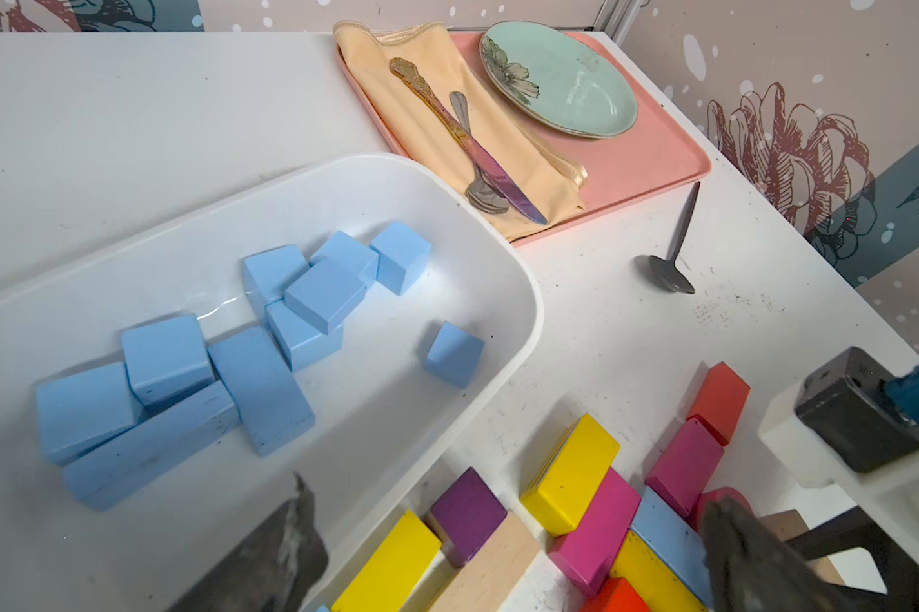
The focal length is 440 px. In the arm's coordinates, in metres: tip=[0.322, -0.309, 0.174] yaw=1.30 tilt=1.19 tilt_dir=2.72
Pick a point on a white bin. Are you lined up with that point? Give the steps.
White bin: at (493, 268)
Spot straight below the gripper: (399, 591)
Offset right in the picture ≈ 0.031 m
Offset up in the picture ≈ 0.161 m
Picture right, in the arm's axes = (cos(yaw), sin(yaw)) = (cos(1.30), sin(1.30)) = (0.267, 0.964)
Picture up, in the arm's axes = (-sin(yaw), cos(yaw)) = (-0.964, 0.267)
Move = offset right · picture right + offset up · picture up = 0.031 · (0.267, 0.964) + 0.161 · (-0.964, 0.267) = (-0.147, 0.073) m
Goal = tip + move = (0.322, -0.309) + (-0.147, 0.073) = (0.175, -0.236) m
Distance to move = √((-0.147)² + 0.073²) = 0.164 m
Lined up (within 0.02 m)? 0.164 ≥ 0.02, so no
